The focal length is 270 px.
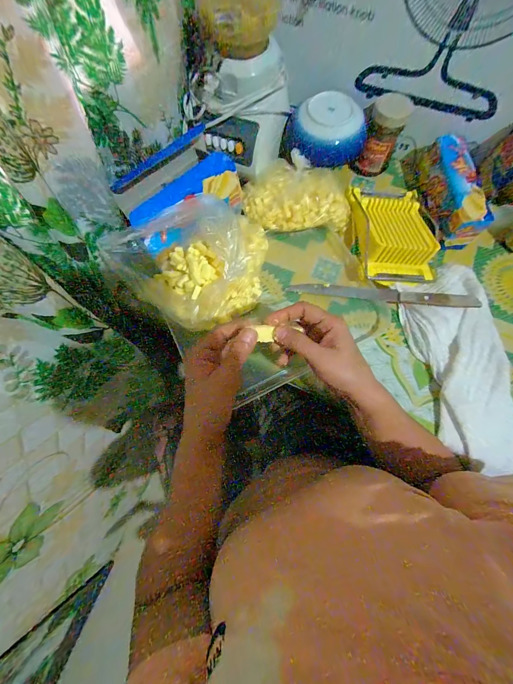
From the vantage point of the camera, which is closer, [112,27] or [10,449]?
[112,27]

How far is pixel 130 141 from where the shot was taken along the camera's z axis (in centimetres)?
36.1

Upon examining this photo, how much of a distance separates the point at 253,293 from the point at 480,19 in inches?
18.12

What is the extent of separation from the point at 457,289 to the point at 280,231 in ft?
0.940

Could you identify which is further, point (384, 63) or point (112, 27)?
point (384, 63)

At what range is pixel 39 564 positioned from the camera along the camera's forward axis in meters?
0.520

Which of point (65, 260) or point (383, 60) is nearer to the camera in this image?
point (65, 260)

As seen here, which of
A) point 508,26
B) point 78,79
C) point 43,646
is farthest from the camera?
point 43,646

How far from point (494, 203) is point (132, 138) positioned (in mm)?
580

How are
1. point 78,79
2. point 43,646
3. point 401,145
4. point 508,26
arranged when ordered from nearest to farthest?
point 78,79 < point 508,26 < point 401,145 < point 43,646

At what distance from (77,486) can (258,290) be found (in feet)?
1.775

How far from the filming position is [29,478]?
1.358ft

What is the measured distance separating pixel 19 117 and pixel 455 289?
550 millimetres

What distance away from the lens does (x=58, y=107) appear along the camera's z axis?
238 mm

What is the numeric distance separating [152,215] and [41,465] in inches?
16.88

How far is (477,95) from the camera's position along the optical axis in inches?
15.93

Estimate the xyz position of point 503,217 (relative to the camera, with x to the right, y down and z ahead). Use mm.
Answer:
(411, -208, 446)

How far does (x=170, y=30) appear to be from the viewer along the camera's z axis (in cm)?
33.2

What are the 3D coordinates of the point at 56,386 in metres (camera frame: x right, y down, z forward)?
(-0.261, 0.058, 0.350)

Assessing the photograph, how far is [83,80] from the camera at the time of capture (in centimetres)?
28.3

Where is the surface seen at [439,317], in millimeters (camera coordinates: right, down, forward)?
(267, -35, 390)

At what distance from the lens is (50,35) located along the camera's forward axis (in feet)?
0.683

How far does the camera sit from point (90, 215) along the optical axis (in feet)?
1.060
